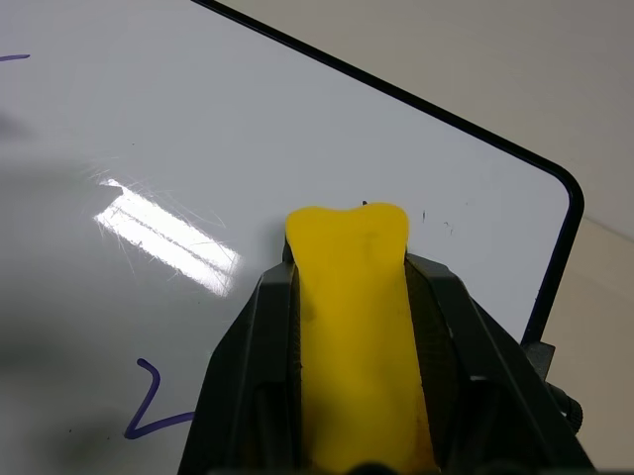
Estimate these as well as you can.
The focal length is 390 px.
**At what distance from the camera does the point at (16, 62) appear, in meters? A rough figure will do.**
0.14 m

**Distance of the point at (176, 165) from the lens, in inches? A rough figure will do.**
5 in

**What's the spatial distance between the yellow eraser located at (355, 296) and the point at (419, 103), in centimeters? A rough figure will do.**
8 cm

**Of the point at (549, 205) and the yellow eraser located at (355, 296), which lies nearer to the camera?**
the yellow eraser located at (355, 296)

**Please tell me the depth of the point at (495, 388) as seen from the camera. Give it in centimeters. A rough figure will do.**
6 cm

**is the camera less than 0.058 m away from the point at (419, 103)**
no

